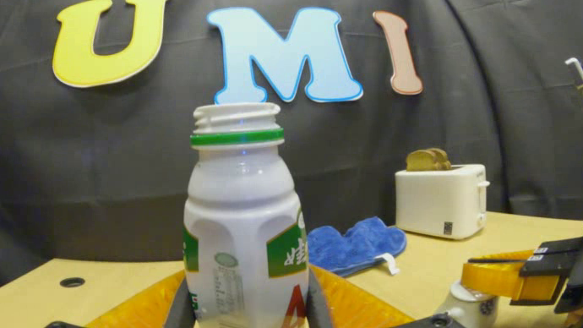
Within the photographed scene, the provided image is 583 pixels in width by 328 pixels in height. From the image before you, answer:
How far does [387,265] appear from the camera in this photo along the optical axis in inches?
16.74

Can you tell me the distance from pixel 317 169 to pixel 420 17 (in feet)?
2.422

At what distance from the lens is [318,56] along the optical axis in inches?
24.23

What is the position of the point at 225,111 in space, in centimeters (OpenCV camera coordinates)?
(-2.4, -2.2, 9.4)

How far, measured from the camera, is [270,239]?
0.313 ft

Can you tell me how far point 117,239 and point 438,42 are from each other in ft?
3.780

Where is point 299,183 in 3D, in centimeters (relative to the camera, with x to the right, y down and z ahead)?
(1.8, 4.9, 58.3)

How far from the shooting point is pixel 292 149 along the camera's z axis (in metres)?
0.584

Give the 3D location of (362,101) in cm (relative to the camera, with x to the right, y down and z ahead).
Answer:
(17.9, -17.0, 63.8)

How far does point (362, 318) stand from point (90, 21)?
823mm

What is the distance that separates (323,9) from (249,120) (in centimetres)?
72.5

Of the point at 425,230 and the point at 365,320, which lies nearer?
the point at 365,320

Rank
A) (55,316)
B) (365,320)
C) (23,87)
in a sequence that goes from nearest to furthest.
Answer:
(365,320) < (55,316) < (23,87)

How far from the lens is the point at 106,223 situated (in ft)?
1.555

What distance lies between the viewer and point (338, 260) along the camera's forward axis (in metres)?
0.432

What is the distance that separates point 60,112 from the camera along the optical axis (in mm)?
447

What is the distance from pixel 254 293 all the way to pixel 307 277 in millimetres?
30

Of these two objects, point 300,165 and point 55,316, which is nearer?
point 55,316

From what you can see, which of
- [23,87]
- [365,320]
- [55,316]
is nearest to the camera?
[365,320]

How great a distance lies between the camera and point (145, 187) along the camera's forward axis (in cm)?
49.9

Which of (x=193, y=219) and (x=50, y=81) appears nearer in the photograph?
(x=193, y=219)

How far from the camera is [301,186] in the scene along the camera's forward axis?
584 mm

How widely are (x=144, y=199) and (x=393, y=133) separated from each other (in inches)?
24.11
